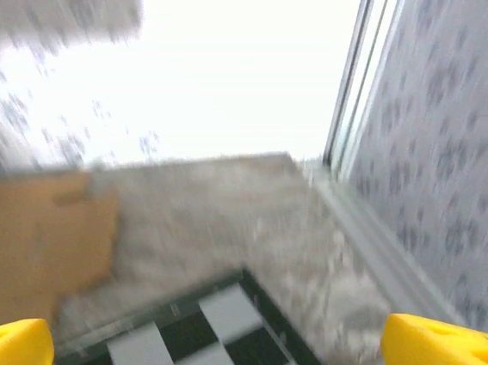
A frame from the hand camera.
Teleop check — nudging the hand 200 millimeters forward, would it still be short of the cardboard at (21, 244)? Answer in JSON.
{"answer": true}
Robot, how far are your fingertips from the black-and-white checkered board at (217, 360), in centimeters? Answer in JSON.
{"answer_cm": 18.1}
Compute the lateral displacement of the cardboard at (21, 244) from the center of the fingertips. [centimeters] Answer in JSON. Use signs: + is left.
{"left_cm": 23.1}
